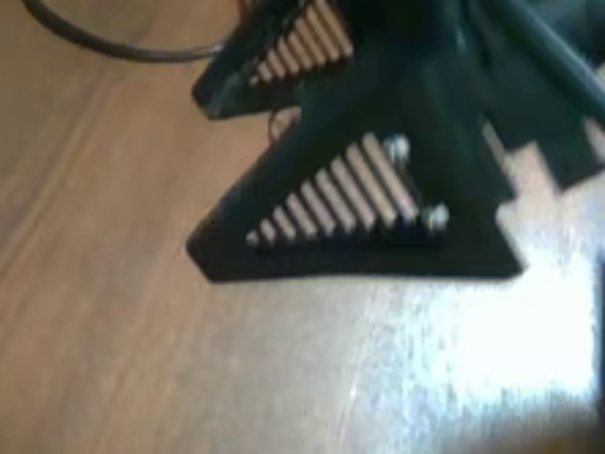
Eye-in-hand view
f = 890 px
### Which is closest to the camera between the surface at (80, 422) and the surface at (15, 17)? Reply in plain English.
It looks like the surface at (80, 422) is nearer.

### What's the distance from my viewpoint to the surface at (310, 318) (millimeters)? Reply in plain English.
Roughly 472 millimetres.

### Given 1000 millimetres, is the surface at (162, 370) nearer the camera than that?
yes

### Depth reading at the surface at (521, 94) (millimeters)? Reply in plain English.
211 millimetres or so.

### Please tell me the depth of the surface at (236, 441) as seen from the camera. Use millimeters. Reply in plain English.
I'd estimate 424 millimetres.

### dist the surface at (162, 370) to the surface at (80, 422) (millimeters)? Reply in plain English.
roughly 47 millimetres

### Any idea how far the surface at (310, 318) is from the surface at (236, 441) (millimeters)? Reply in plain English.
Looks like 79 millimetres.

